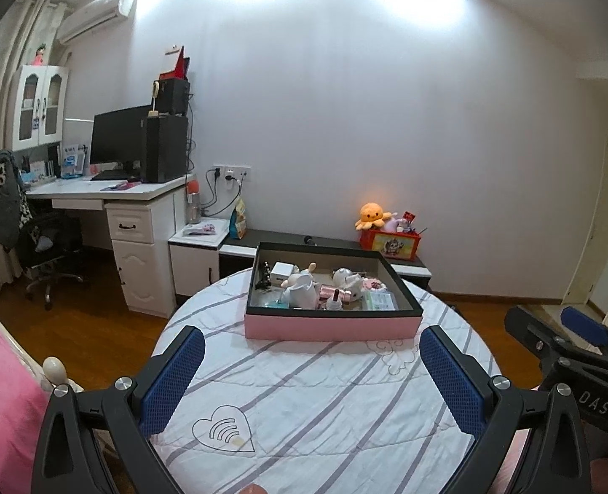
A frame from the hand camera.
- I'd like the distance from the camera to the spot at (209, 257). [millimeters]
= 1319
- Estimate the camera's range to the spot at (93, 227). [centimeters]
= 166.4
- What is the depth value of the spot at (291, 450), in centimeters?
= 20.8
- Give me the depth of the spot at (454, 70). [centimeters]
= 120.3
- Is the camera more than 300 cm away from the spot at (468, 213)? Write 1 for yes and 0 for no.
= 0
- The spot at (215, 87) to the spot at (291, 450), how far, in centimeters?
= 170.7
